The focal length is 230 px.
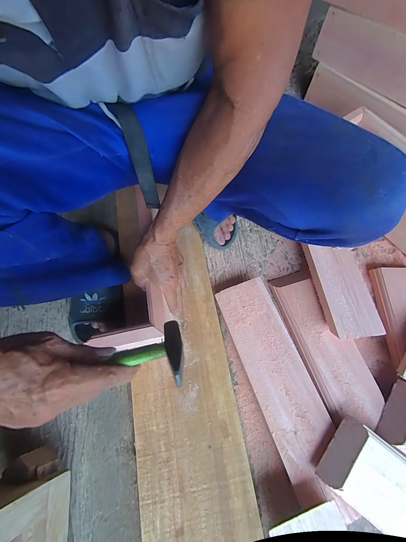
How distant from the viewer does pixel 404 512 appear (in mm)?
346

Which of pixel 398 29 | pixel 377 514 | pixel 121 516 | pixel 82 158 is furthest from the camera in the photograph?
pixel 398 29

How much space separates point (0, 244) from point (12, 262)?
0.111ft

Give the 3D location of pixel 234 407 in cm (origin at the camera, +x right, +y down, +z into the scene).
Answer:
(5.8, 24.9, 42.0)

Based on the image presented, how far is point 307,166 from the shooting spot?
0.806ft

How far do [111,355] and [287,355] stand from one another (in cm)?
34.2

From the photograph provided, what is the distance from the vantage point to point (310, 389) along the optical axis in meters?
0.431

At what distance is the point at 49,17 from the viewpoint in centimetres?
14.3

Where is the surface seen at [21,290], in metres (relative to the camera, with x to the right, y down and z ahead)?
(-0.209, 0.022, 0.265)

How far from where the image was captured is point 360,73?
1.936ft

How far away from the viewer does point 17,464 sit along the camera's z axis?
14.69 inches

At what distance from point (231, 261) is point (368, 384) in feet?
1.197

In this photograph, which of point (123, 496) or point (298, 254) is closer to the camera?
point (123, 496)

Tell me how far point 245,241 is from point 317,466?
0.455 meters

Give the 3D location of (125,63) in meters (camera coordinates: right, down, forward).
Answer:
(-0.067, -0.178, 0.198)

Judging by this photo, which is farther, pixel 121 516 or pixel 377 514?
pixel 121 516

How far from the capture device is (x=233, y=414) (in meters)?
0.416

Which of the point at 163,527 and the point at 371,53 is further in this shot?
the point at 371,53

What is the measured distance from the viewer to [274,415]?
0.420 metres

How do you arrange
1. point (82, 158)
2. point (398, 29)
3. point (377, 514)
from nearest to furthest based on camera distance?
point (82, 158)
point (377, 514)
point (398, 29)

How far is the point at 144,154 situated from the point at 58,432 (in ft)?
1.700

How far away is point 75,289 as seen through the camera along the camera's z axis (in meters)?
0.336

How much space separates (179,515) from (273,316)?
36.6cm
